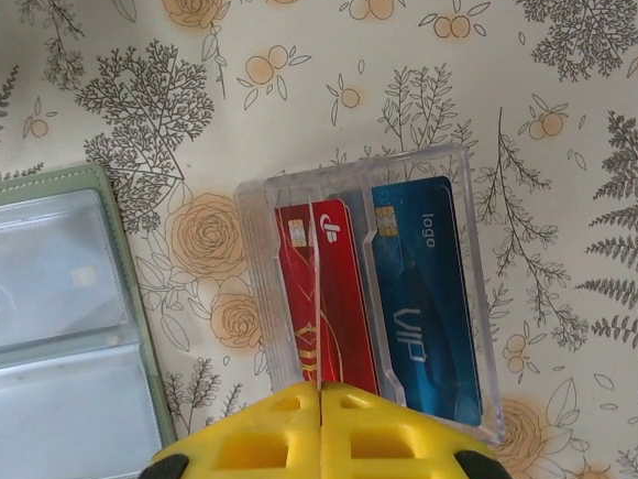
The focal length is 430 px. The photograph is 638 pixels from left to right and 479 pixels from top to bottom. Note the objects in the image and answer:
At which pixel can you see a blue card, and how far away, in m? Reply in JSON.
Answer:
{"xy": [427, 294], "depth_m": 0.153}

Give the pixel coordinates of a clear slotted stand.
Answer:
[466, 195]

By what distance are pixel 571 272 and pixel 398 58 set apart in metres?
0.130

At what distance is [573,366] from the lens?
0.212 m

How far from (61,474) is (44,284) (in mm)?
94

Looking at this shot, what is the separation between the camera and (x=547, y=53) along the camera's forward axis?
19.5 centimetres

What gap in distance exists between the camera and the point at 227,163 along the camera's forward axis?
0.638 ft

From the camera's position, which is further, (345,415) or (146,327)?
(146,327)

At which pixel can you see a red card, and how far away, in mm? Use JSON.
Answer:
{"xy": [333, 294], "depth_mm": 157}

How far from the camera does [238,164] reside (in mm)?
195

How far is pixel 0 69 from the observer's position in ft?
0.612

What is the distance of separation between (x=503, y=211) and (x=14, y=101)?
228 mm

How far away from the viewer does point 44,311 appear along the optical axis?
0.189 meters

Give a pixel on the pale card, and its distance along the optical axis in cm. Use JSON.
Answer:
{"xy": [25, 289], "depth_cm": 18.8}

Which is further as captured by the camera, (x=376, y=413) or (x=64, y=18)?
(x=64, y=18)

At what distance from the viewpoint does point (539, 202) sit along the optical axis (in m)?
0.202

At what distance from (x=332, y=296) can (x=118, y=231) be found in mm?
106

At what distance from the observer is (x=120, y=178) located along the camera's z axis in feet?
0.635

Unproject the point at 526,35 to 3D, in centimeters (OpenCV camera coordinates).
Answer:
(9.4, -9.2, 19.4)

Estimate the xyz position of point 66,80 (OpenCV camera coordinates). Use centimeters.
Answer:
(-11.2, -7.1, 18.8)
